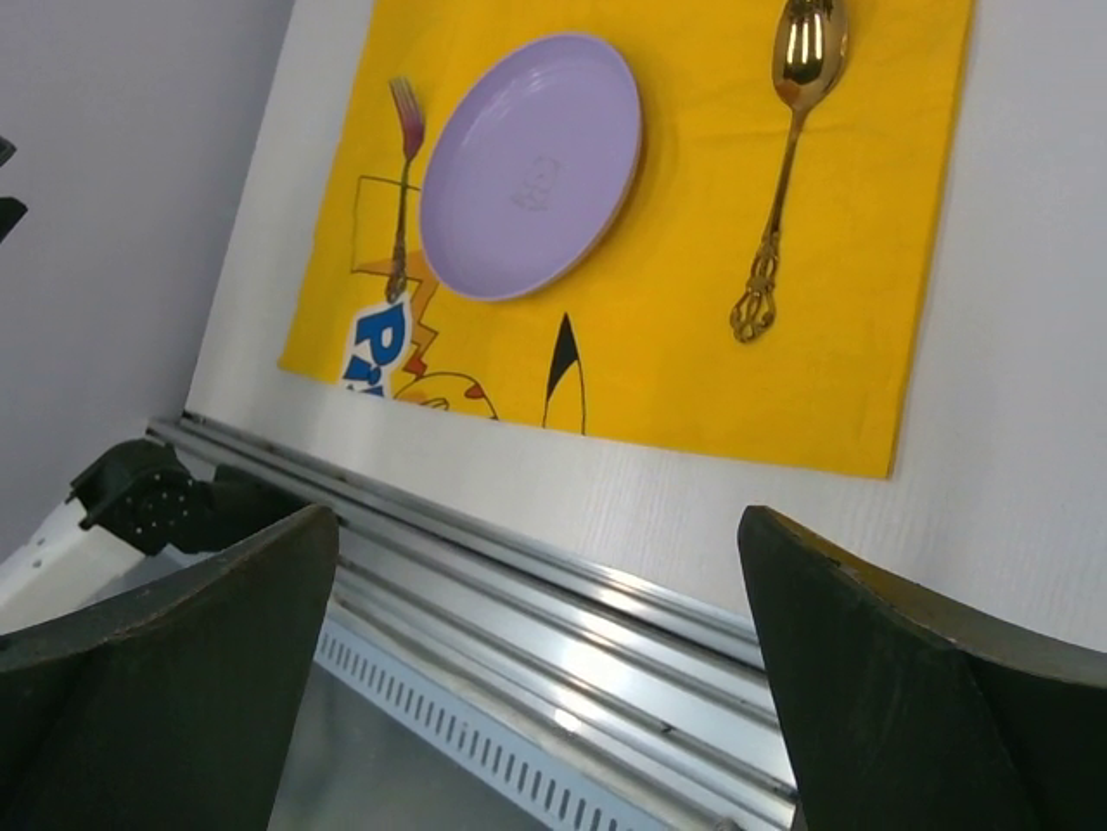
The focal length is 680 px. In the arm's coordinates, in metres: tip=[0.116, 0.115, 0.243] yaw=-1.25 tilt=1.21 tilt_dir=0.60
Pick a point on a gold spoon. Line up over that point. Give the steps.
Gold spoon: pixel (808, 56)
Spot straight below the gripper: (826, 555)
Gap right in the picture ≈ 0.023 m (as if seen from straight overhead; perspective puts the point's pixel left of the landing spot)
Gap up in the picture ≈ 0.265 m
Picture right, in the arm's axes = (cos(yaw), sin(yaw)) = (cos(-1.25), sin(-1.25)) = (0.315, -0.949)
Picture up, in the arm's axes = (-sin(yaw), cos(yaw)) = (0.949, 0.315)
Move = gap right × picture right + gap up × picture up = 0.023 × (0.315, -0.949) + 0.265 × (0.949, 0.315) = (0.259, 0.062) m
New position = tip + move = (0.116, 0.115) + (0.259, 0.062) = (0.375, 0.177) m
Length of the move = √(0.259² + 0.062²) = 0.266 m
Lined up before the move (within 0.02 m)? 0.266 ≥ 0.02, so no
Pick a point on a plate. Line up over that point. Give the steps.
Plate: pixel (531, 165)
Spot straight below the gripper: (826, 555)
Gap right in the picture ≈ -0.181 m
Gap up in the picture ≈ 0.288 m
Picture right, in the arm's axes = (cos(yaw), sin(yaw)) = (cos(-1.25), sin(-1.25)) = (0.315, -0.949)
Picture up, in the arm's axes = (-sin(yaw), cos(yaw)) = (0.949, 0.315)
Move = gap right × picture right + gap up × picture up = -0.181 × (0.315, -0.949) + 0.288 × (0.949, 0.315) = (0.216, 0.262) m
New position = tip + move = (0.116, 0.115) + (0.216, 0.262) = (0.332, 0.377) m
Length of the move = √(0.216² + 0.262²) = 0.340 m
Lined up before the move (within 0.02 m)? 0.340 ≥ 0.02, so no
